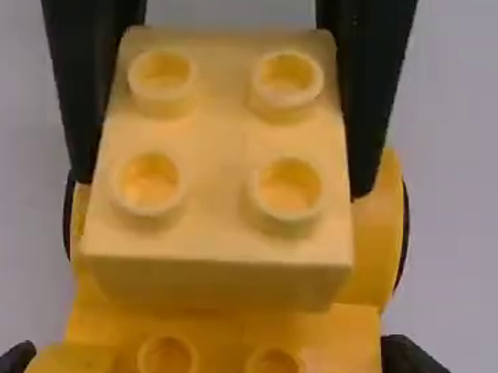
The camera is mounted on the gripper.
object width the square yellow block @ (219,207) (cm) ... 3.3
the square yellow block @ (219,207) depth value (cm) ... 6.8
